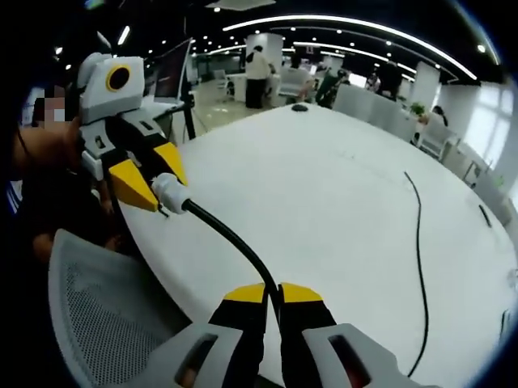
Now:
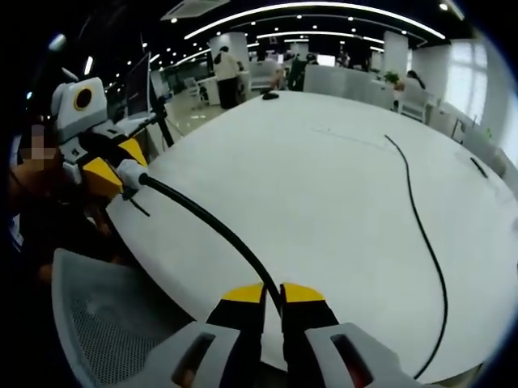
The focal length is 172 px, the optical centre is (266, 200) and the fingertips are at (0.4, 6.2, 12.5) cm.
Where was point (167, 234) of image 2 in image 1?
[179, 238]
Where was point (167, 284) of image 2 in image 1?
[170, 284]
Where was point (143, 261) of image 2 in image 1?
[150, 260]
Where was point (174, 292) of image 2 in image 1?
[175, 291]
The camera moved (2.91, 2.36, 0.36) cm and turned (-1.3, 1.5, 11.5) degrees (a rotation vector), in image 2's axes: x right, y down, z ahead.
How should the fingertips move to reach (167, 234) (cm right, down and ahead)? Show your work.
In image 1: (179, 238)
Lens distortion: too large to triangulate
Depth by eye ≈ 27.9 cm
Right of the camera ≈ -18.7 cm
Down from the camera ≈ 6.3 cm
From the fingertips = (right, down, depth) − fingertips = (-18.7, 6.3, 27.9) − (0.4, 6.2, 12.5) = (-19.1, 0.1, 15.4) cm
Between the fingers? no
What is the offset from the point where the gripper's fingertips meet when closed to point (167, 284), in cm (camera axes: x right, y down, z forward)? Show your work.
In image 1: (170, 284)
Lens distortion: too large to triangulate
Depth by eye ≈ 21.1 cm
Right of the camera ≈ -15.3 cm
Down from the camera ≈ 13.2 cm
From the fingertips = (right, down, depth) − fingertips = (-15.3, 13.2, 21.1) − (0.4, 6.2, 12.5) = (-15.7, 7.0, 8.6) cm
Between the fingers? no
